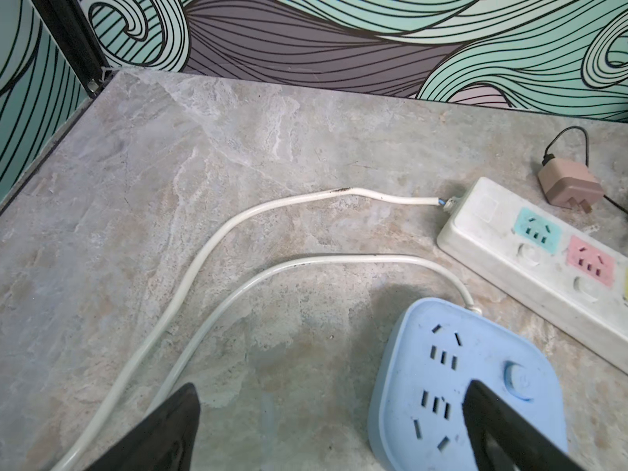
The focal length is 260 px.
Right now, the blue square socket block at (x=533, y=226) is 21.8 centimeters from the gripper tips.
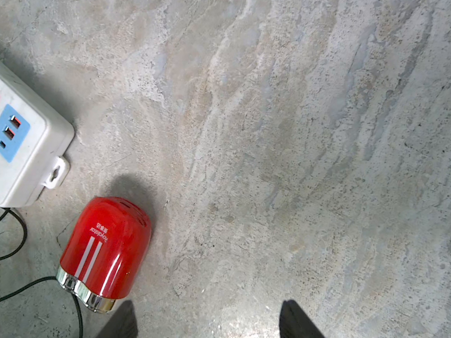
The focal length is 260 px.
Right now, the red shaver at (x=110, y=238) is 10.3 centimeters from the gripper tips.
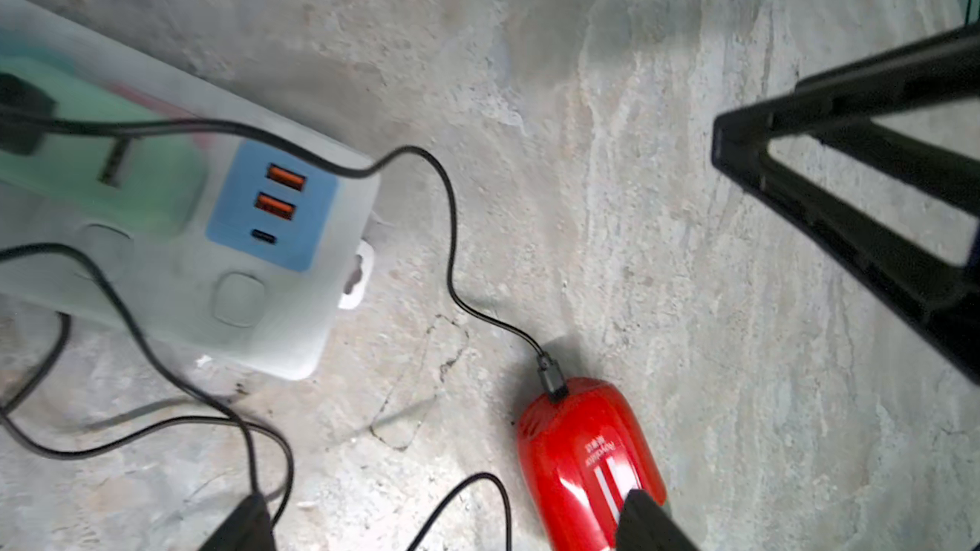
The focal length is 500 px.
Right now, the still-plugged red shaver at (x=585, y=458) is 12.2 centimeters from the gripper tips.
